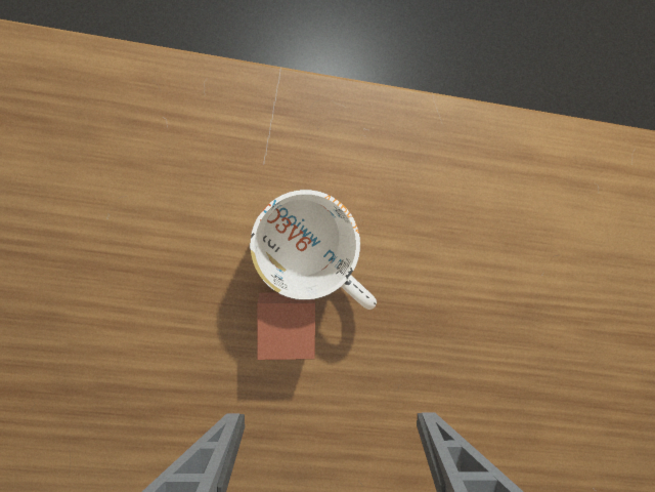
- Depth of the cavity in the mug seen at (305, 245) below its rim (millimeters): 58 mm
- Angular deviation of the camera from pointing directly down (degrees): 8 degrees
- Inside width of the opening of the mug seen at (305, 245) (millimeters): 67 mm
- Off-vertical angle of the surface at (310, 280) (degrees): 6 degrees
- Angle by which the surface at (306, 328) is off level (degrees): 0 degrees
